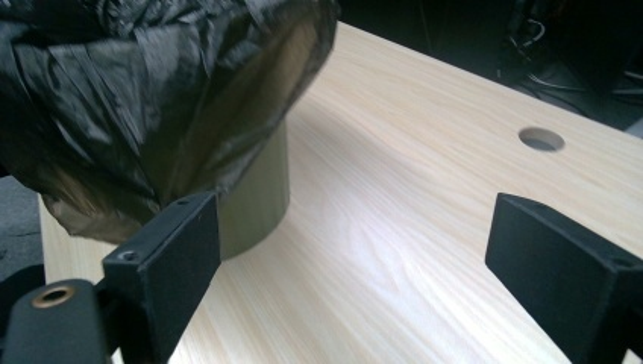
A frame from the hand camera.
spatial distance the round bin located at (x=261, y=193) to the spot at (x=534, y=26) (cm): 189
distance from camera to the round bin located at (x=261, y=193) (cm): 28
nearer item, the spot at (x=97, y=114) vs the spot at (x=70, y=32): spot at (x=97, y=114)
